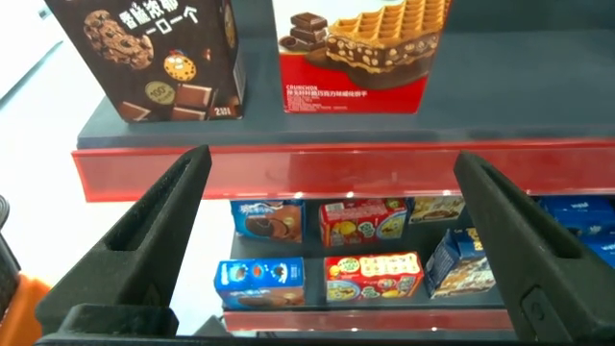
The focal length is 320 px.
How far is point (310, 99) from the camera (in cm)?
21.6
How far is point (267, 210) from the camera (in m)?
0.543
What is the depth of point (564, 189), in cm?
22.4
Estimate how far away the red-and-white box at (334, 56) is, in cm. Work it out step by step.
Actual span ≈ 9.4 cm
Endpoints: (281, 56), (433, 56)
Apparent span = 433 - 281 = 152 px
Distance = focal length * actual span / apparent span = 320 * 9.4 / 152 = 19.8 cm
